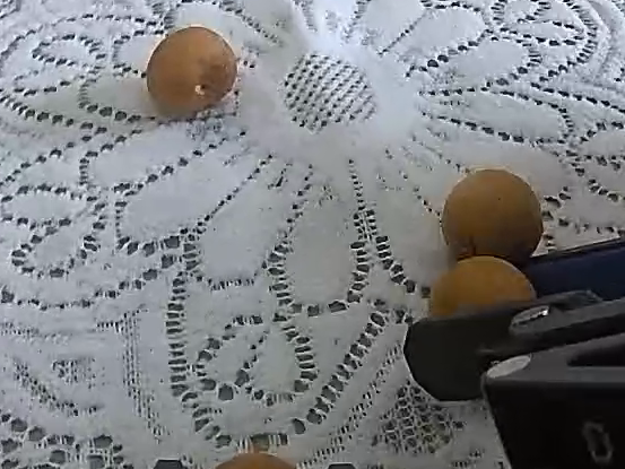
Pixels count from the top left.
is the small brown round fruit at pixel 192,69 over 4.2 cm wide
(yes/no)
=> no
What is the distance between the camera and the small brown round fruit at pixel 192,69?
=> 23.9 cm
